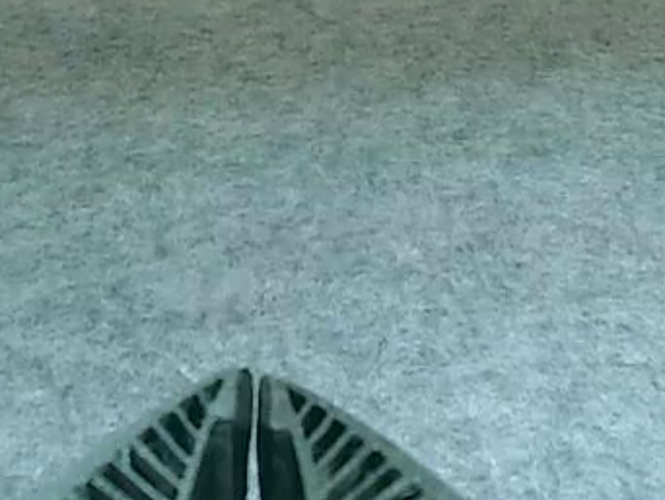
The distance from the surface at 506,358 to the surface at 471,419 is 2.4 cm.
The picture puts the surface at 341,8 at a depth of 39.5 cm.
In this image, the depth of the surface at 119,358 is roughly 24.7 cm.
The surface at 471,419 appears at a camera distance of 23.4 cm.
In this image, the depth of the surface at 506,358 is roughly 24.9 cm.
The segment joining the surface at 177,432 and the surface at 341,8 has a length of 30.7 cm.
